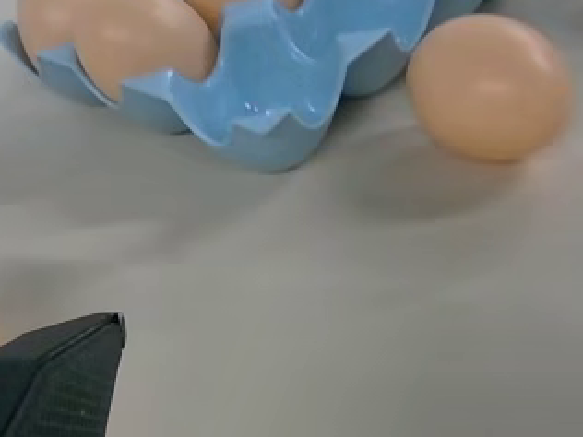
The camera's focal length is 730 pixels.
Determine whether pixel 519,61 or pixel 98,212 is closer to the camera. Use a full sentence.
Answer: Of the two, pixel 519,61 and pixel 98,212, the one nearest the camera is pixel 519,61.
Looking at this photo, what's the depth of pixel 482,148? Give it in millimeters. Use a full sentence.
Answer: Measured from the camera, pixel 482,148 is 209 millimeters away.
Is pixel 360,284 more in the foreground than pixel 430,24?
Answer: yes
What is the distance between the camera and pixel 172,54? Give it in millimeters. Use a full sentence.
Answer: Looking through the camera, pixel 172,54 is about 231 millimeters away.
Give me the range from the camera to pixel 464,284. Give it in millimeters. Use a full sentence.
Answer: From the look of it, pixel 464,284 is 182 millimeters from the camera.
